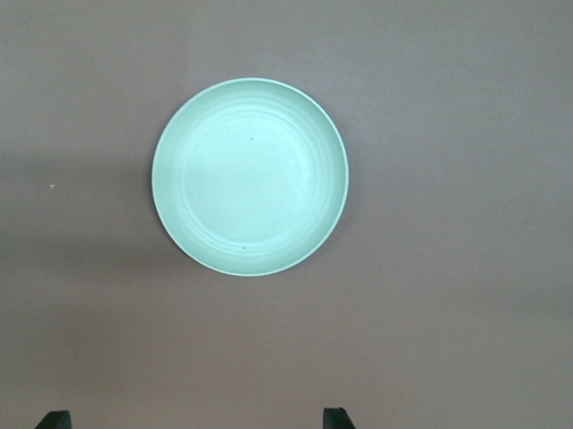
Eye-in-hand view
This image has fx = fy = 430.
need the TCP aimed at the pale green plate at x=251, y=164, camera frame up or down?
Up.
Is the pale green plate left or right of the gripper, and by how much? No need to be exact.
Right 44 mm.
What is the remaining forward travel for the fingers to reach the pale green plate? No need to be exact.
Approx. 357 mm.
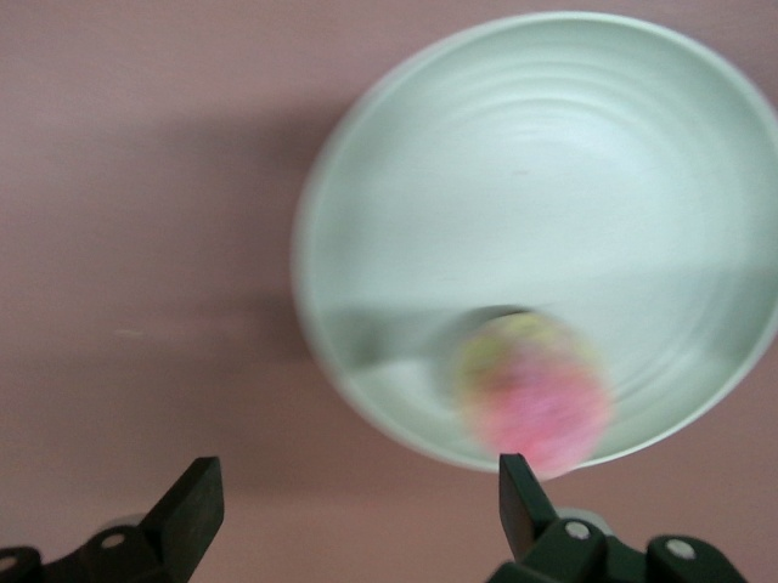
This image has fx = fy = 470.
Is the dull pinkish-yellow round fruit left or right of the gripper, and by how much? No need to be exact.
Right 77 mm.
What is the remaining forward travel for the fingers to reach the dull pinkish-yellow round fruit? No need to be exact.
Approx. 55 mm.
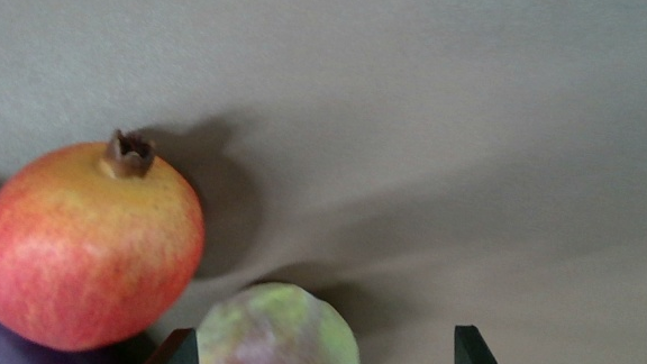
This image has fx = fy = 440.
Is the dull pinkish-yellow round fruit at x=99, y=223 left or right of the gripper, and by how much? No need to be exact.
Left 73 mm.
